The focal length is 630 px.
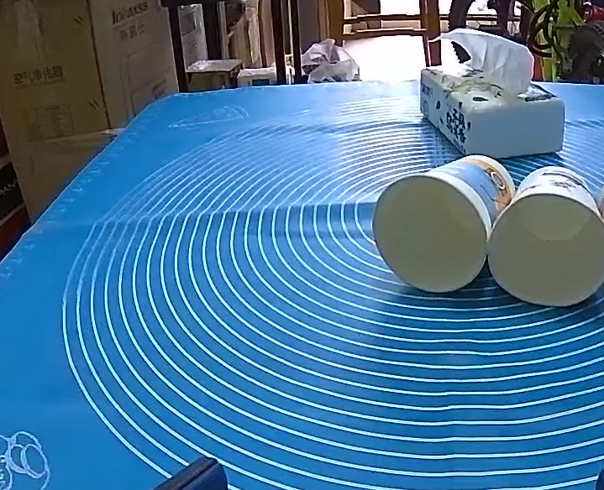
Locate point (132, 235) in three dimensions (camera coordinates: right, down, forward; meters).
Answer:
(-0.128, -0.009, 0.461)

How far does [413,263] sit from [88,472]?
20.8 cm

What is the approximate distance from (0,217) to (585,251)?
1063 mm

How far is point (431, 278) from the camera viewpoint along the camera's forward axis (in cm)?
35.0

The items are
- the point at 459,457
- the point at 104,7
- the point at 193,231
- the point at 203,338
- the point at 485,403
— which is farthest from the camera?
the point at 104,7

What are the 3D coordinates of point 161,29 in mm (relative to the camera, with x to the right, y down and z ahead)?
(-250, -371, 1025)

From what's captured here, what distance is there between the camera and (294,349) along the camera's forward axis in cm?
32.6

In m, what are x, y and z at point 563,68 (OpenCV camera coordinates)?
(0.461, -0.335, 1.046)

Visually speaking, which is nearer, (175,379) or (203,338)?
(175,379)

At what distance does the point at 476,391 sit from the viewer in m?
0.283

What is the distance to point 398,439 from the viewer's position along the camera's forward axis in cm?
26.4

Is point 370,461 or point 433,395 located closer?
point 370,461

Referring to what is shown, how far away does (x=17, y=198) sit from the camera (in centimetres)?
111.2

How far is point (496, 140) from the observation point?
1.636 feet

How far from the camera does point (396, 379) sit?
29.7cm

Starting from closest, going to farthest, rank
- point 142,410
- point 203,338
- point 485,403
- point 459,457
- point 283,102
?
1. point 459,457
2. point 485,403
3. point 142,410
4. point 203,338
5. point 283,102

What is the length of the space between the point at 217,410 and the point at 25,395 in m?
0.116

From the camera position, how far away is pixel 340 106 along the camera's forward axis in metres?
0.661

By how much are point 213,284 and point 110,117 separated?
2.170 ft

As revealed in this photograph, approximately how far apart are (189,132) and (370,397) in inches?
17.02

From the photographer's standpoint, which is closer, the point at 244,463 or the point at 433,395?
the point at 244,463

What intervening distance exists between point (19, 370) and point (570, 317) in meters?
0.316

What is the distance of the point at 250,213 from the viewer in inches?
18.27
